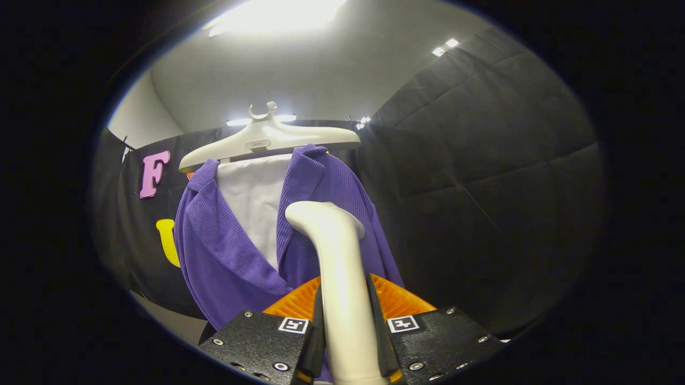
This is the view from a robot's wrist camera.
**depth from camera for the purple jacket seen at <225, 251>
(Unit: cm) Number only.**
18.3

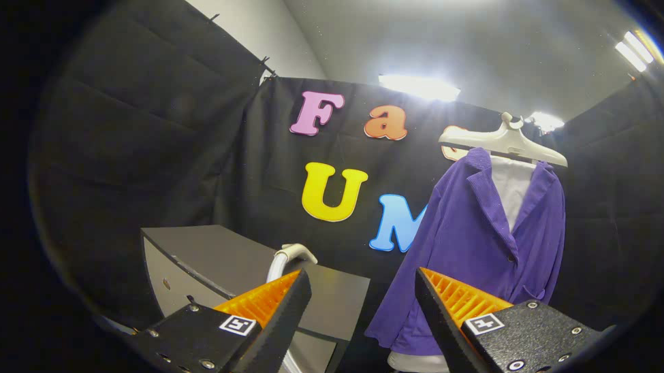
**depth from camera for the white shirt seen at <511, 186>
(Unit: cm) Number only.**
39.2

